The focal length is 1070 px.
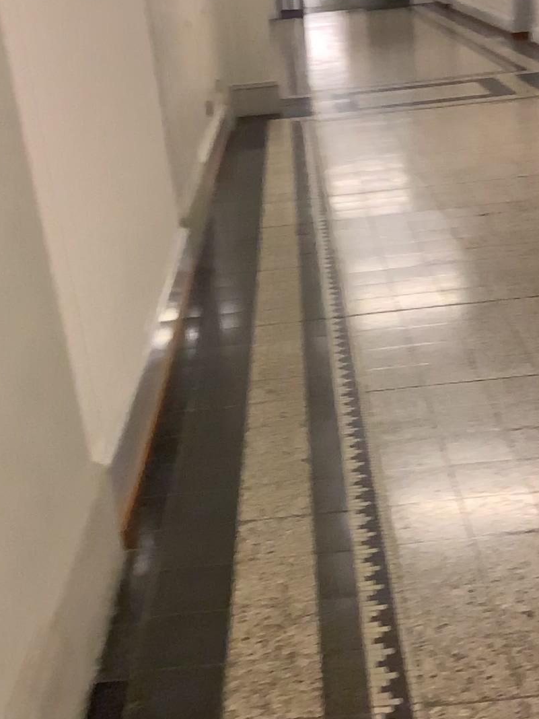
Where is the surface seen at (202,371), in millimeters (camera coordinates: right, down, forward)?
(-243, 46, 3952)

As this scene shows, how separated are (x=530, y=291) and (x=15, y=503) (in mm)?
2837

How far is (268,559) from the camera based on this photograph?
271cm

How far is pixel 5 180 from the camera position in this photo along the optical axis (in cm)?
216

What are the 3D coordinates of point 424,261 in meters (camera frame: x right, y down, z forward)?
(0.70, -0.45, 4.84)

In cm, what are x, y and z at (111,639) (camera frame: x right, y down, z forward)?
(-35, 62, 243)

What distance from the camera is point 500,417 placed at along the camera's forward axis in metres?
3.31

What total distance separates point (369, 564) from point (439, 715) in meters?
0.57

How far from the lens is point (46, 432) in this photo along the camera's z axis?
226 cm

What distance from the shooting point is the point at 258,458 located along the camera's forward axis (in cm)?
324

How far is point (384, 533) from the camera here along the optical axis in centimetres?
276

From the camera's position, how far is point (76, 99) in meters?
3.03

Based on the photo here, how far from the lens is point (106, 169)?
3.36 m

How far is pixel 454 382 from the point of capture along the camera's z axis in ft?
11.8
